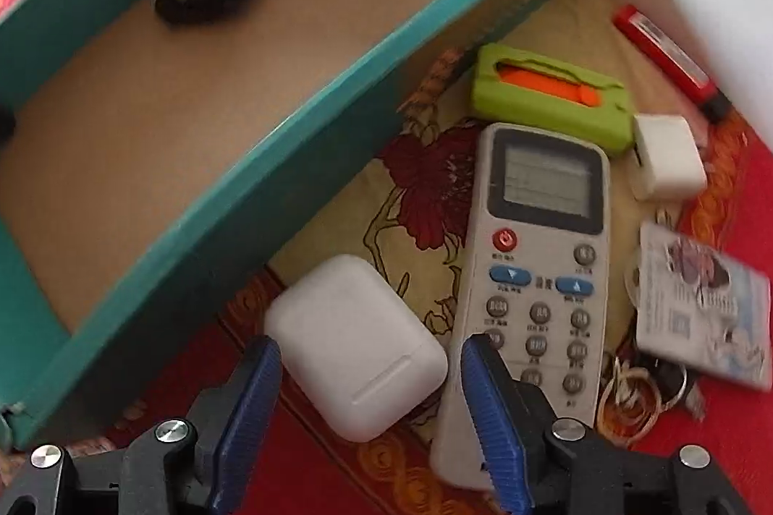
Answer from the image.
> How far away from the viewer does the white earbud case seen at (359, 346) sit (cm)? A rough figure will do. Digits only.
12
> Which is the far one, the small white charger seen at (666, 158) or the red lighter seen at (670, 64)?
red lighter
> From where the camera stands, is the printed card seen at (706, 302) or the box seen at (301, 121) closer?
box
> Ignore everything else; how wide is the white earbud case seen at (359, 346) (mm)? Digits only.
38
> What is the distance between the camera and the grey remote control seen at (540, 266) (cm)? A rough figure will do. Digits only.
14
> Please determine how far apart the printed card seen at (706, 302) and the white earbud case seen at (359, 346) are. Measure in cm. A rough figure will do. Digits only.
13
